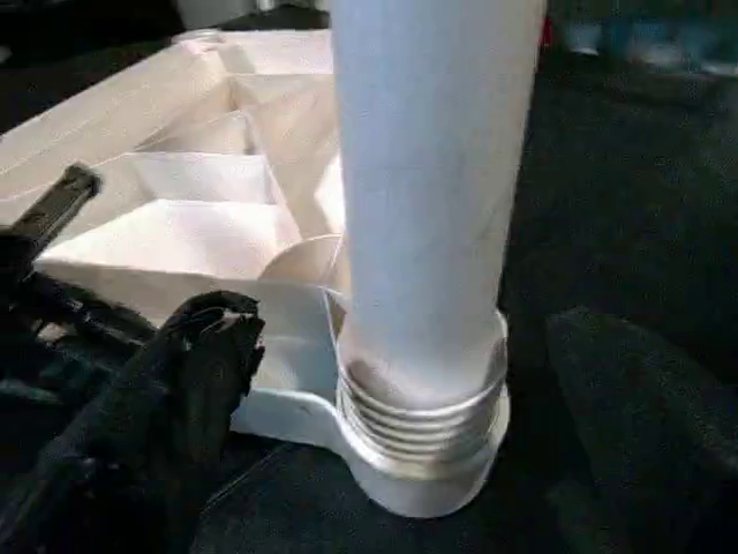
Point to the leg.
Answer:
(430, 195)

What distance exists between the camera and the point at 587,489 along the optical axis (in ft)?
0.496

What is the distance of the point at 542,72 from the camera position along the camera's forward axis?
0.540 m

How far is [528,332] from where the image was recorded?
0.209 meters

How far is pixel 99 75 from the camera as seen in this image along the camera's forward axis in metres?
0.592

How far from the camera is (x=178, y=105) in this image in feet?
1.257
